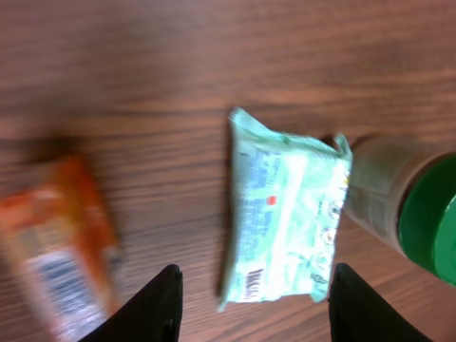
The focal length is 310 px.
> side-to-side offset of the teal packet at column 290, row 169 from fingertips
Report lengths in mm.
Measured left/right from the fingertips, the teal packet at column 290, row 169 sits 22 mm right.
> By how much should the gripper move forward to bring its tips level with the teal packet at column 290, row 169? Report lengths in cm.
The remaining forward travel before the fingers are even with the teal packet at column 290, row 169 is 8.5 cm.
